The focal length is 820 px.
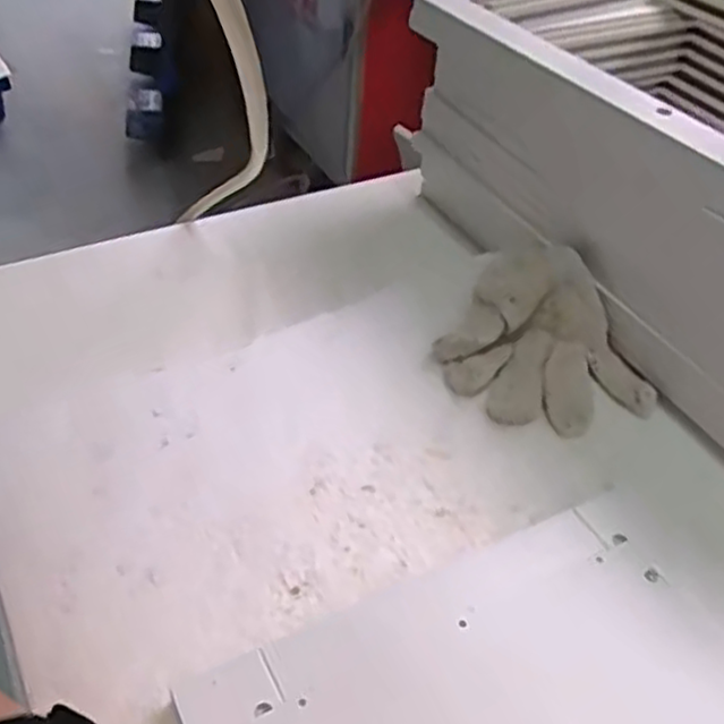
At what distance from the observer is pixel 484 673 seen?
35.8 centimetres

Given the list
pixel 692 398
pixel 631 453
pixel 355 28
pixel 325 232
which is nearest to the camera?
pixel 631 453

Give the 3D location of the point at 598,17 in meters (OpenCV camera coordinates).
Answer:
(0.183, -0.267, 0.635)

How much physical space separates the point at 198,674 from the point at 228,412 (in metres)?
0.161

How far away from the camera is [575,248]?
534 millimetres

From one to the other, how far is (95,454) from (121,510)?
0.048m

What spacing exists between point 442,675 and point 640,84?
1.756ft

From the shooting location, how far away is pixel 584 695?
36.1 centimetres

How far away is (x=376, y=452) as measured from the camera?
46.4 cm

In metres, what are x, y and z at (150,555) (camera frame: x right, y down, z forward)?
(-0.105, 0.096, 0.400)

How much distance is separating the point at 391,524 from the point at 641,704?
0.461 ft

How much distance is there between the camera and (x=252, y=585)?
0.391 metres

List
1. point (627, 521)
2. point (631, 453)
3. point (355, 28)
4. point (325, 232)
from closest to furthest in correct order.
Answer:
point (627, 521), point (631, 453), point (325, 232), point (355, 28)

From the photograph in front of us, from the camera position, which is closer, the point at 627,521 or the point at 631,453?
the point at 627,521

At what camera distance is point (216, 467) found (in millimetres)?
443

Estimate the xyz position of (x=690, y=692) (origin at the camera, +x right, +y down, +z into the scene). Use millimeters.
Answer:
(145, 146, 370)

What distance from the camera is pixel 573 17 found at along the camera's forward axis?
626 millimetres

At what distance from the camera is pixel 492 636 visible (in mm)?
369

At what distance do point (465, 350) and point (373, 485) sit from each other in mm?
117

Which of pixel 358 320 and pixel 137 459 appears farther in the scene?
pixel 358 320

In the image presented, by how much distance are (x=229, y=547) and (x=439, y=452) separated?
0.436ft

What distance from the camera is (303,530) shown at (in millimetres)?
417

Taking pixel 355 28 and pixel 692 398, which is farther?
pixel 355 28
